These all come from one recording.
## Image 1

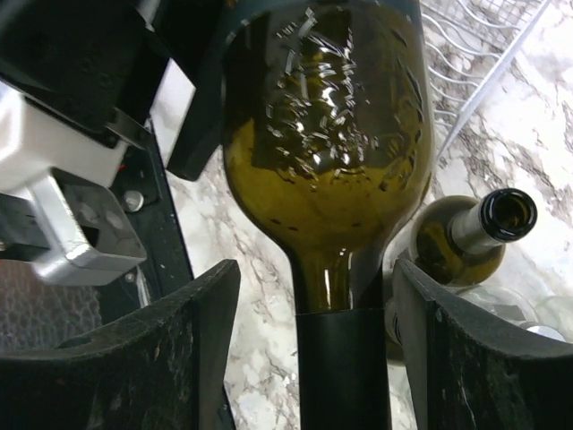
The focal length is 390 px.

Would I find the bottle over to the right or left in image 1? right
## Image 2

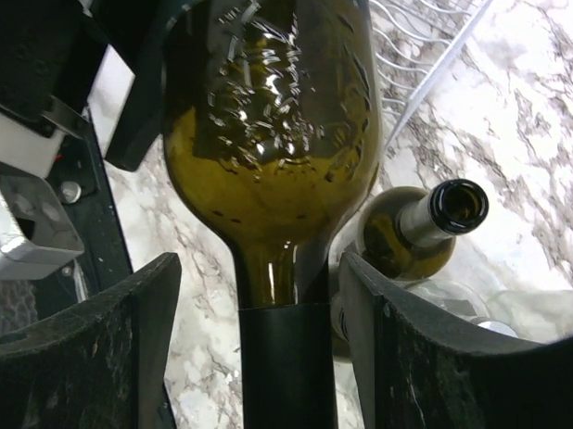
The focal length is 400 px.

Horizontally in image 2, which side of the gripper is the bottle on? right
